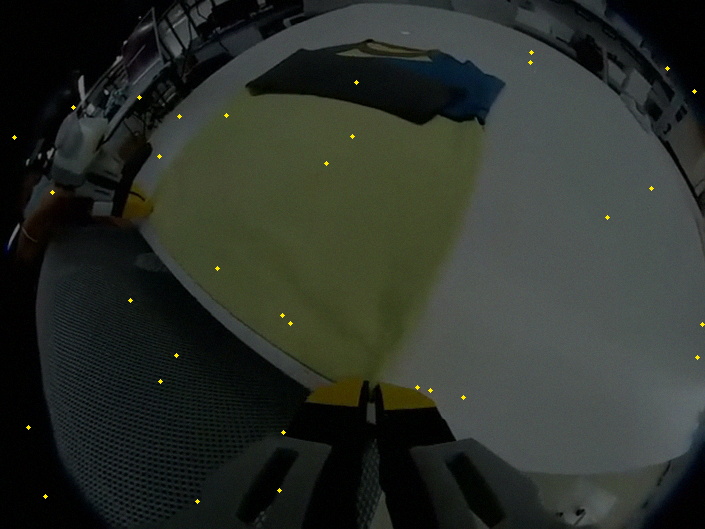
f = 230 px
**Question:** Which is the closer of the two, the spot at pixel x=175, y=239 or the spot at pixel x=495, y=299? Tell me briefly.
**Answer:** The spot at pixel x=495, y=299, I think.

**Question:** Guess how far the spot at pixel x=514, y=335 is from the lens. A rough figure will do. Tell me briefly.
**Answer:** 126 mm from the camera.

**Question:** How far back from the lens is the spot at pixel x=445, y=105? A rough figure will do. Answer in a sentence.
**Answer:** I'd say 175 mm.

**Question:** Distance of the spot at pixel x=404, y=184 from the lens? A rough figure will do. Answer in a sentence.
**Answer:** It's about 161 mm away.

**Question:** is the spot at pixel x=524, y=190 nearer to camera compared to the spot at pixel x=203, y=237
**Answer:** Yes.

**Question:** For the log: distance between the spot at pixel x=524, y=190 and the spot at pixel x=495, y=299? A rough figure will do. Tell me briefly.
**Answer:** Roughly 101 mm in a straight line.

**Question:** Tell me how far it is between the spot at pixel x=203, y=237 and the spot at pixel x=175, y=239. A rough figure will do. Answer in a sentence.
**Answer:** It comes to 49 mm.

